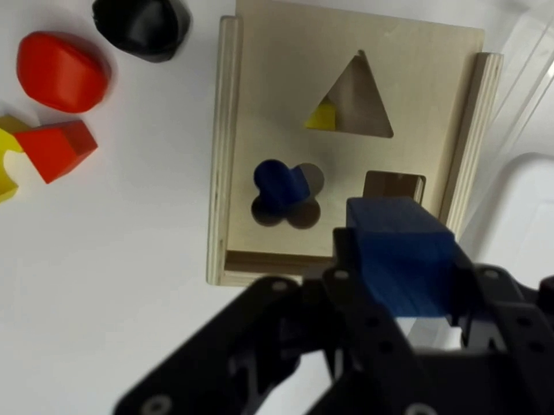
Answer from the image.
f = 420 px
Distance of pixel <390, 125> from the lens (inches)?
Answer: Around 8.9 inches.
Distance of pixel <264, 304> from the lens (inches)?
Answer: Around 4.4 inches.
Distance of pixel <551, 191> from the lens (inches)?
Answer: Around 9.5 inches.
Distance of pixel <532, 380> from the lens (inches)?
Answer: Around 2.9 inches.
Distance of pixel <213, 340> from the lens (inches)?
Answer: Around 3.9 inches.
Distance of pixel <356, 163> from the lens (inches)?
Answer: Around 9.2 inches.
